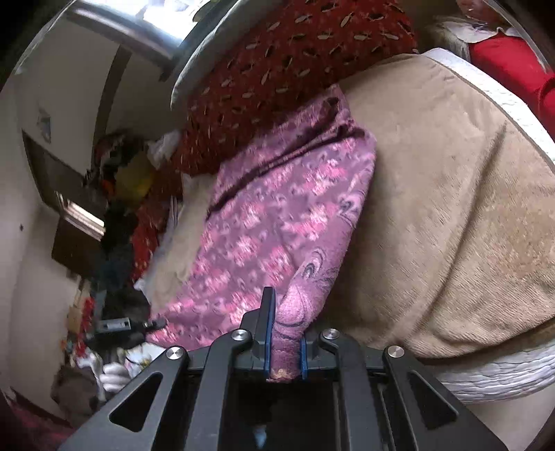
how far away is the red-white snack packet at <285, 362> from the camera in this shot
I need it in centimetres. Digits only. no red-white snack packet in view
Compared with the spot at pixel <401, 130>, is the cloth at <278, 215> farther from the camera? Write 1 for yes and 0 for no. 1
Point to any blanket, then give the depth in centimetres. <451, 208>, 14.8 centimetres
